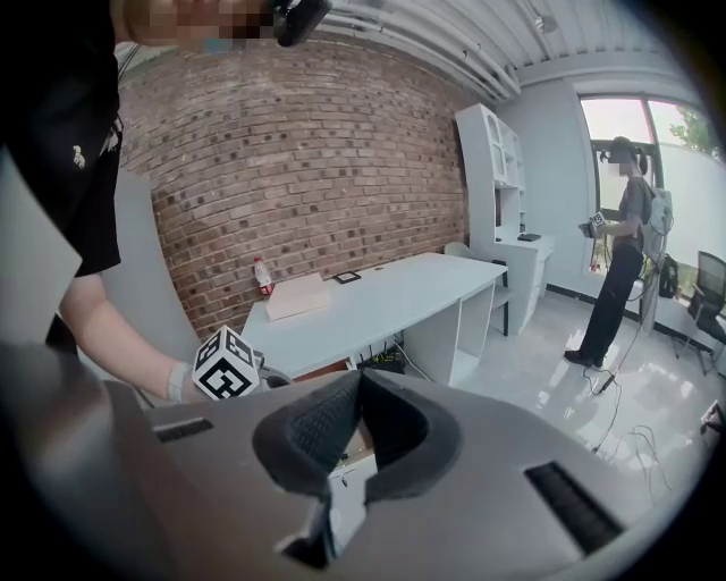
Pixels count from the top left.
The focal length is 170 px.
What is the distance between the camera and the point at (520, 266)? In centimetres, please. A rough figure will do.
105 cm
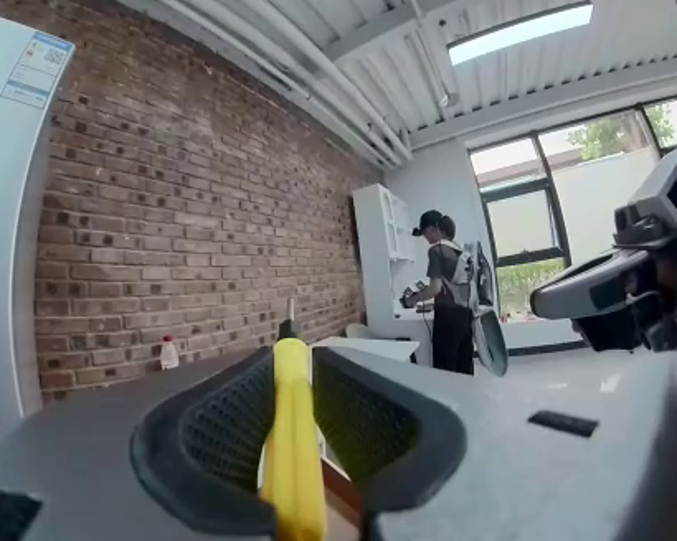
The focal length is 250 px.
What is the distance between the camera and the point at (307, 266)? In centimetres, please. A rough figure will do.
165 cm
